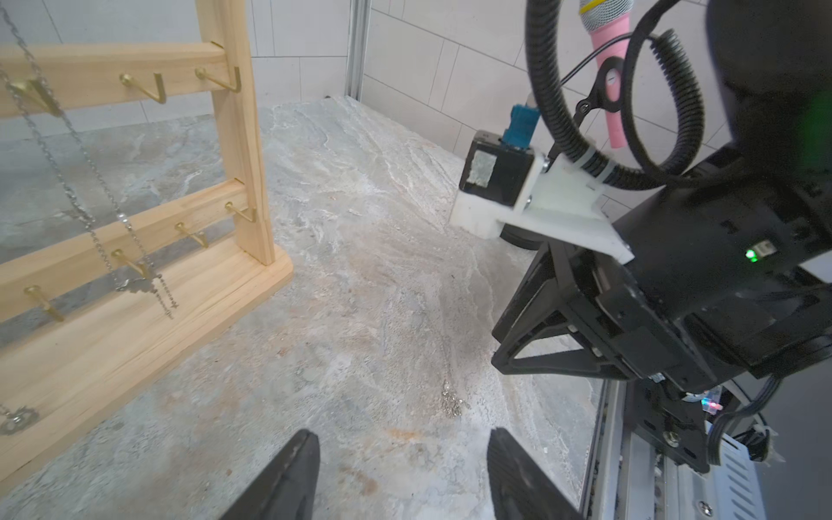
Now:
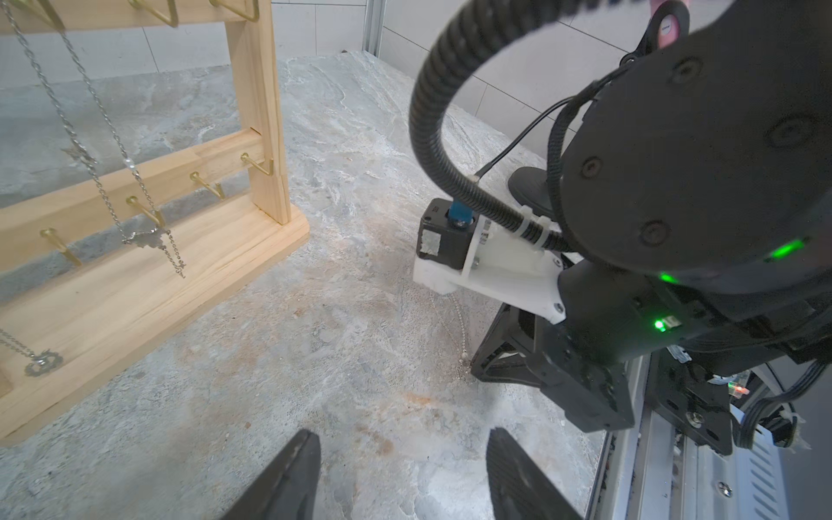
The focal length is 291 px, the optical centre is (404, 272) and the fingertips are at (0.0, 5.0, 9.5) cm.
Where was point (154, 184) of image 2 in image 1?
[143, 235]
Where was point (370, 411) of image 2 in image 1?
[354, 450]
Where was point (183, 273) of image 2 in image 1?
[172, 314]
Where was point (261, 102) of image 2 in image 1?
[245, 155]
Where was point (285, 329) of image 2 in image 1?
[268, 370]
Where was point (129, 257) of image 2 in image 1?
[113, 305]
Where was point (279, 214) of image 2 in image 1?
[263, 255]
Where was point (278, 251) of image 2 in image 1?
[263, 291]
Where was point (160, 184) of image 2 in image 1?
[148, 235]
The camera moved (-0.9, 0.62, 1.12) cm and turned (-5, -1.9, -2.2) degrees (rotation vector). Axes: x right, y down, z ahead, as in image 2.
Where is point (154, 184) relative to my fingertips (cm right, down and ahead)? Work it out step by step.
In image 1: (143, 235)
Lens distortion: small, but non-square pixels can throw off triangulation
Depth ≈ 18.2 cm
Right of the camera ≈ -15.6 cm
Down from the camera ≈ -5.2 cm
From the fingertips = (right, down, depth) - fingertips = (-15.6, -5.2, 18.2) - (0.0, 5.0, 9.5) = (-15.6, -10.2, 8.7) cm
Between the fingers? no
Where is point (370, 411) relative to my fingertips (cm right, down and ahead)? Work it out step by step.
In image 1: (354, 450)
Lens distortion: small
Corrected for the turn = (354, 450) rotated by (5, 1.9, 2.2) degrees = (360, 414)
Shift in x = 360 - 370 = -10 px
Pixels from centre = 360 - 404 = -44 px
Depth = (focal length * move right - pixels from centre * move ahead) / shift = (291 * (-0.9) - (-44) * 1.12) / (-10) = (-261.9 - (-49.28)) / (-10) = -212.62 / (-10) = 21.3 cm
Right of the camera ≈ -2.5 cm
Down from the camera ≈ 9.5 cm
From the fingertips = (right, down, depth) - fingertips = (-2.5, 9.5, 21.3) - (0.0, 5.0, 9.5) = (-2.5, 4.5, 11.8) cm
Between the fingers? no
